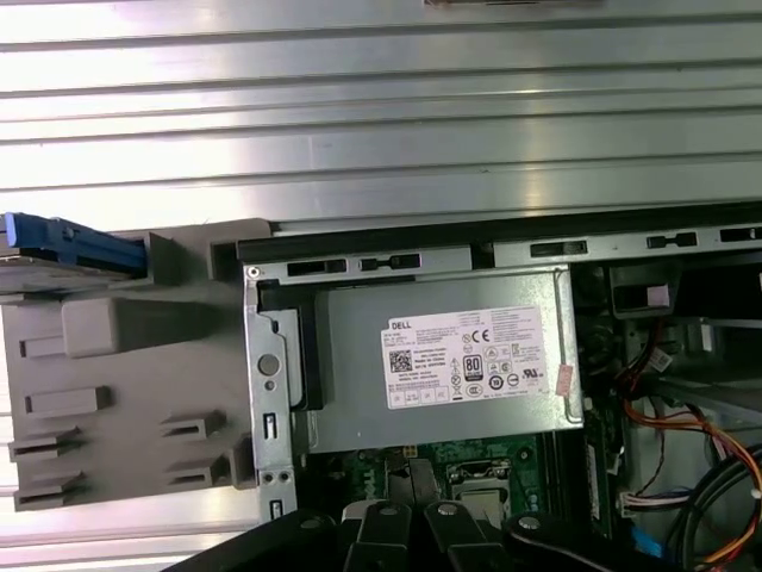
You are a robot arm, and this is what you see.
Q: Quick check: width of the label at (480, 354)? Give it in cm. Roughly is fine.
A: 4 cm
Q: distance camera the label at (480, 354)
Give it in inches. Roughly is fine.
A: 9 in
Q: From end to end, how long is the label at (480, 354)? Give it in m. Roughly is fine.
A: 0.08 m
